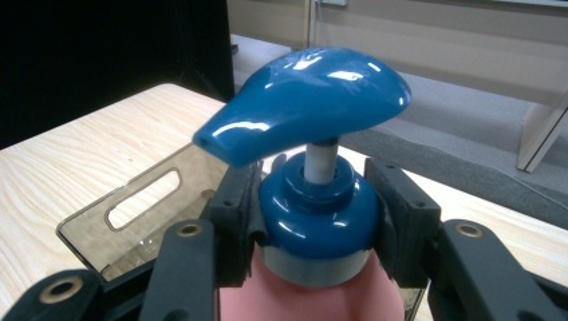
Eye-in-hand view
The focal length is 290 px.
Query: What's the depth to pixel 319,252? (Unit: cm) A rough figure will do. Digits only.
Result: 6
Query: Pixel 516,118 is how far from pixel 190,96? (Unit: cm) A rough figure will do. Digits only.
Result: 196
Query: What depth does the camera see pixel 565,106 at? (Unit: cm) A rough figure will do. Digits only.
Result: 116
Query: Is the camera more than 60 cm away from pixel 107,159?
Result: No.
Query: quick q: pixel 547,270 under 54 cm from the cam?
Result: Yes.
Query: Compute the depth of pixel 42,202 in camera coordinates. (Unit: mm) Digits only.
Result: 360
